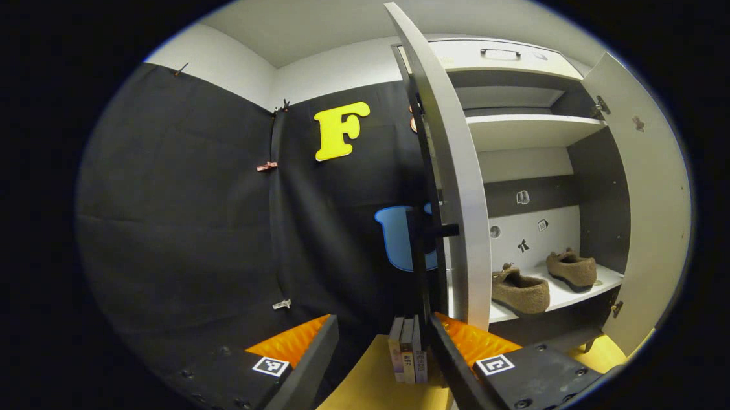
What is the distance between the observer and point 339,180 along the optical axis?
0.924 metres

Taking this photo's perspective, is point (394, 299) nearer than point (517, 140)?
No

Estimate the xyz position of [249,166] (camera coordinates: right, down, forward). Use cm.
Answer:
(-54.4, -21.2, 85.7)

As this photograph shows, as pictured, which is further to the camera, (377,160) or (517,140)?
(377,160)

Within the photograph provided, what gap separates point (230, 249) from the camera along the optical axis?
26.48 inches

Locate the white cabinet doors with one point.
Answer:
(451,176)

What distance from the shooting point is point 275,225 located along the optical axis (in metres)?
0.924

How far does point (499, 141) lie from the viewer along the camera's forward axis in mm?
457

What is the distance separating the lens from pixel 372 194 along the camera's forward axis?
0.889 metres

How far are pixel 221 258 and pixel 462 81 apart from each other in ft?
3.296

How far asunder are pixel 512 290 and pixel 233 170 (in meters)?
1.064

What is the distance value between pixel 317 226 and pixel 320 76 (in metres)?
1.052

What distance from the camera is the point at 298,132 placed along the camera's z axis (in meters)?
0.995

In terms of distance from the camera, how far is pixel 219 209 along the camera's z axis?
2.199 ft

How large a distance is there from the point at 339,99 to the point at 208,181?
774 millimetres

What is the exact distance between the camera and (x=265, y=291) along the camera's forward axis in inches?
29.85

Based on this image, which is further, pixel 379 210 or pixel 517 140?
pixel 379 210

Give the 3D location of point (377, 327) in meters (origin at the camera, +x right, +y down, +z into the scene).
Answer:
(0.048, 0.663, 0.829)
